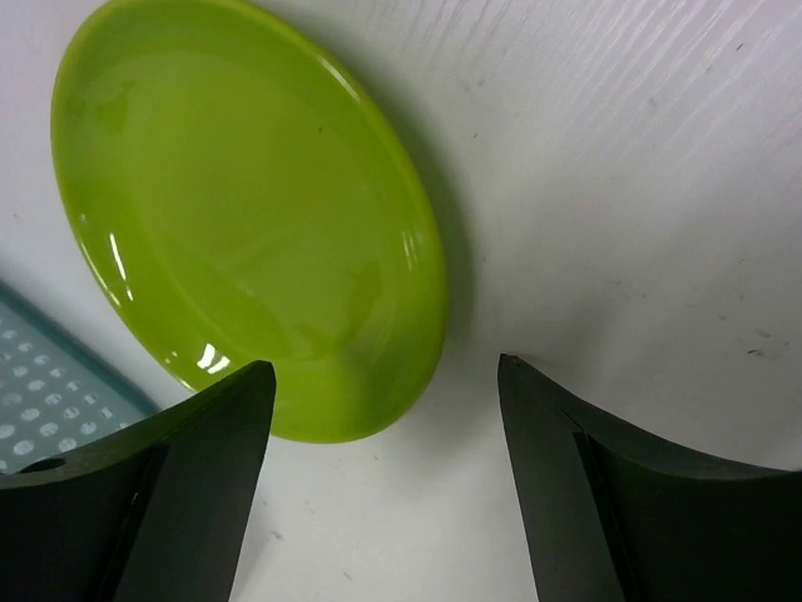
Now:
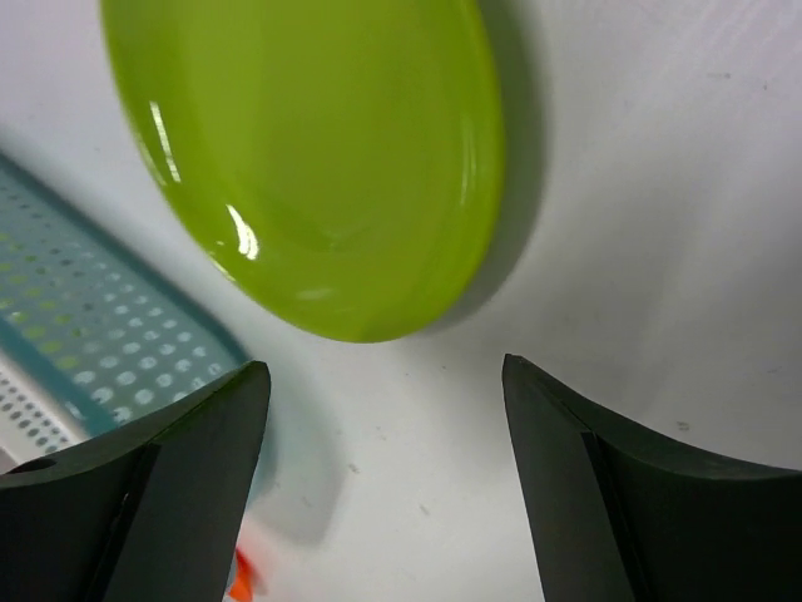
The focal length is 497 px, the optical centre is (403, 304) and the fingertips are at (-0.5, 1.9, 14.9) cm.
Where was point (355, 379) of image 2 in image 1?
[288, 461]
